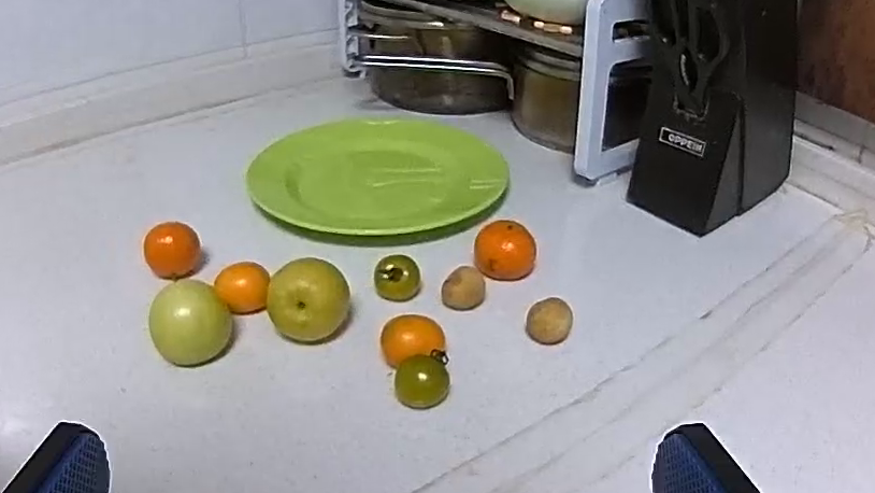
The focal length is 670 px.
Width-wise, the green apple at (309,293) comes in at 4.7 centimeters.
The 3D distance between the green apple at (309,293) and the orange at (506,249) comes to 13.8 centimeters.
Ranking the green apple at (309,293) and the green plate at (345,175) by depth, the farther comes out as the green plate.
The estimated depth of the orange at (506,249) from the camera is 43.1 centimeters.
